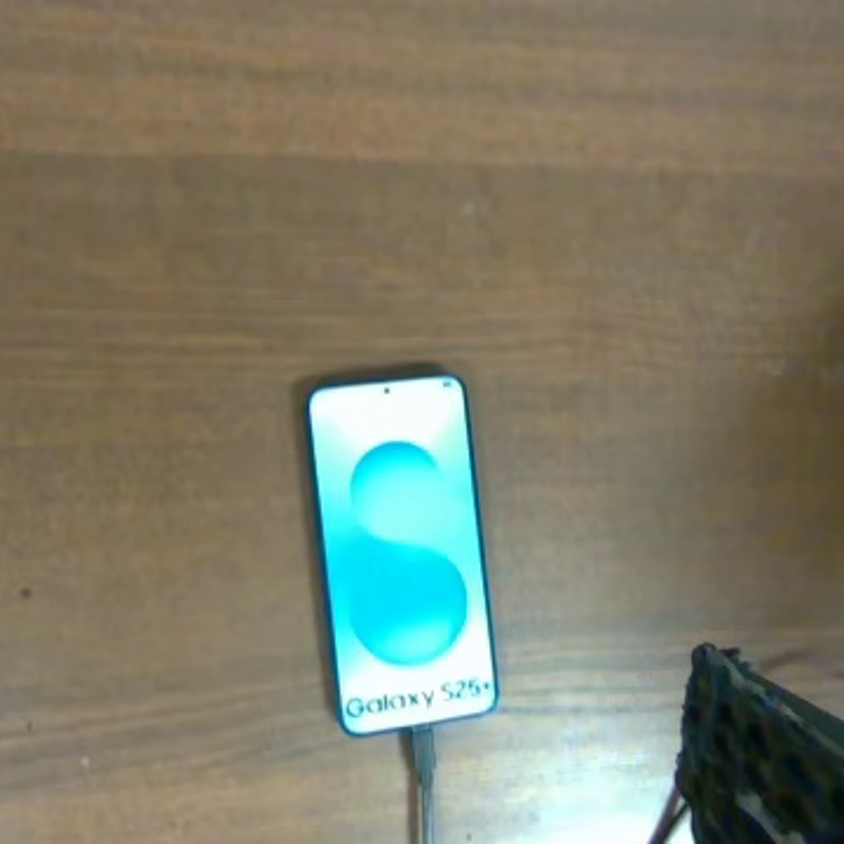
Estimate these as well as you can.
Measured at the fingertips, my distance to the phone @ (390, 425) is 255 mm.
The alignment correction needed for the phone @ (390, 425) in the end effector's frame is 25 mm to the right and 81 mm down.
